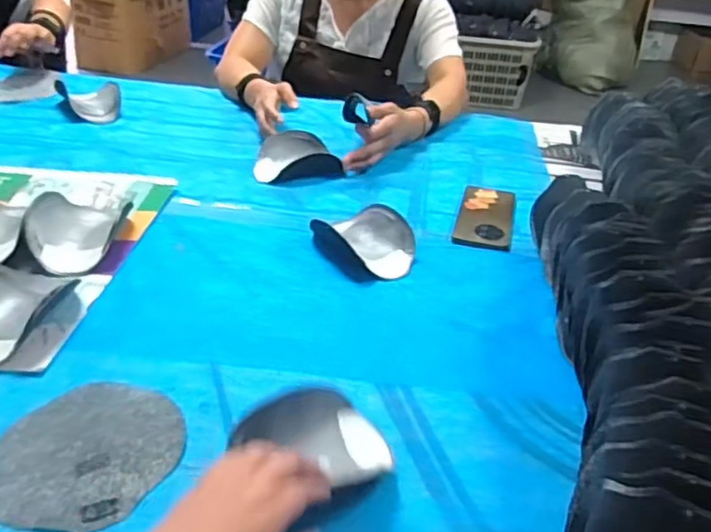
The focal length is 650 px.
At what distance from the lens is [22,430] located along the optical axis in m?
0.566

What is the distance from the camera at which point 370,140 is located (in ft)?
3.263

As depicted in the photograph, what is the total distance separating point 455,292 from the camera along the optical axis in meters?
0.755

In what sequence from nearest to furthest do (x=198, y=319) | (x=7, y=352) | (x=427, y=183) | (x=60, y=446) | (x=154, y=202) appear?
(x=60, y=446) < (x=7, y=352) < (x=198, y=319) < (x=154, y=202) < (x=427, y=183)

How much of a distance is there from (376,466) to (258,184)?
0.541 m

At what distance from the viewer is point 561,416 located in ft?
1.997

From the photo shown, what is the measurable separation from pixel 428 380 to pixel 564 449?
0.140m

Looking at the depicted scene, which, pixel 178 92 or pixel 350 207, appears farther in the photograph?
pixel 178 92

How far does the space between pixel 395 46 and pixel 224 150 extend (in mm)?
484

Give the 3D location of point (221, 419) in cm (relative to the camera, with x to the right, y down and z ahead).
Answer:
(-11.6, 13.3, 58.2)

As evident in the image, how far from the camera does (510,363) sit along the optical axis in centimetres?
66.3

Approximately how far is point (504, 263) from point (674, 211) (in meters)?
0.208

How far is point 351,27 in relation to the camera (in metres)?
1.332

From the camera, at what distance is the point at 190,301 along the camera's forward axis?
28.51 inches

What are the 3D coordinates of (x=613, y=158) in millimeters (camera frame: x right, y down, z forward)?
(384, -161, 947)

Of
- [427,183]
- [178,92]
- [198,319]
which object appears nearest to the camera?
[198,319]

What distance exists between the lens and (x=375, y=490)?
1.750 ft

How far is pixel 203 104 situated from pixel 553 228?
0.712 metres

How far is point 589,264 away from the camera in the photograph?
64.3 cm

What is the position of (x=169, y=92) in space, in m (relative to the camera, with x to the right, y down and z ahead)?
(-0.347, -0.325, 1.222)

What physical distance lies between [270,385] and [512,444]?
0.227m

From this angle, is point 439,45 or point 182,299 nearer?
point 182,299

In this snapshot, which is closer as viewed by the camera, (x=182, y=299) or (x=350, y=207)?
(x=182, y=299)
